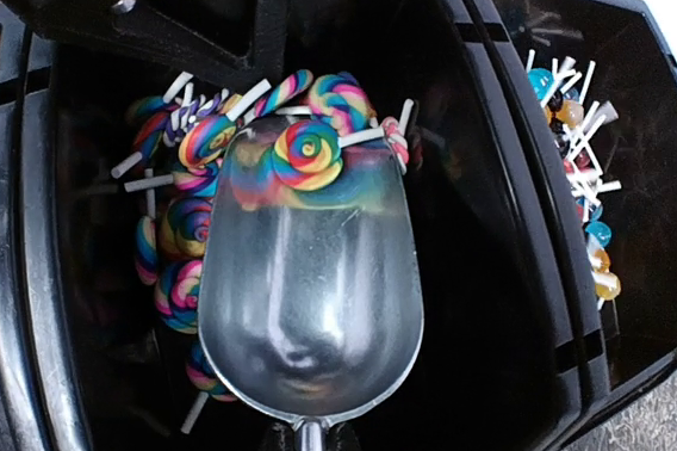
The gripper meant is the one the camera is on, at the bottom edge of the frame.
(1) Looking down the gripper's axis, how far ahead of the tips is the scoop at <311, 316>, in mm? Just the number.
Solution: 24
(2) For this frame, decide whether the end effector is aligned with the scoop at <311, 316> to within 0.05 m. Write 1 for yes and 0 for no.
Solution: 1
